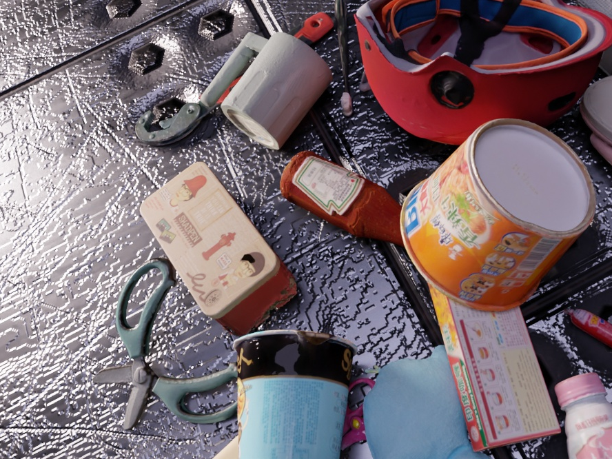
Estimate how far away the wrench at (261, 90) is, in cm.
76.4
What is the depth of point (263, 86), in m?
0.671
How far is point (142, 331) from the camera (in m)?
0.609
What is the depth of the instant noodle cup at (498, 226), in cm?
55.8
